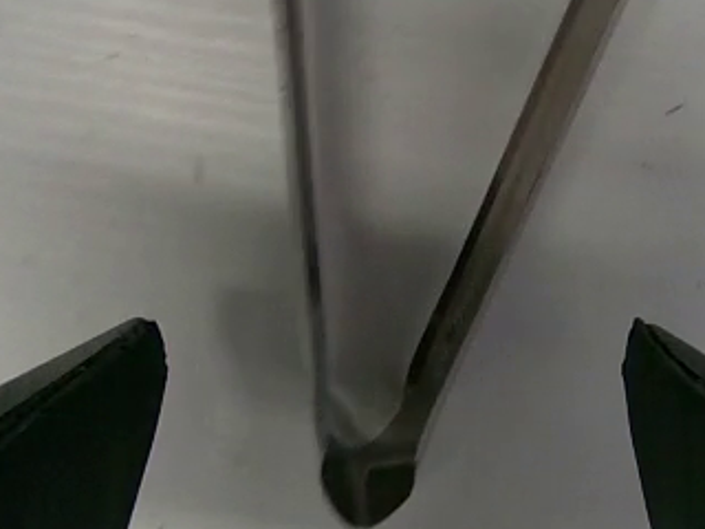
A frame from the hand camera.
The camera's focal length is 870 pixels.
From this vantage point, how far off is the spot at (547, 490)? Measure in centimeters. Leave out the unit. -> 19.1
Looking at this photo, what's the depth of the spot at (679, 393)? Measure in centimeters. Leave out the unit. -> 11.5
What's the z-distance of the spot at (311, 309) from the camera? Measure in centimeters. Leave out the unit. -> 17.5
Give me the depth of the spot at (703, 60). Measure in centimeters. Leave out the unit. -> 14.9
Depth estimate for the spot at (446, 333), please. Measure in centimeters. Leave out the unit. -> 17.5
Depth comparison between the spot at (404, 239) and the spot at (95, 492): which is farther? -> spot at (404, 239)
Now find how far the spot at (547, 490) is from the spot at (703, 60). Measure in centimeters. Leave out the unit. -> 9.9
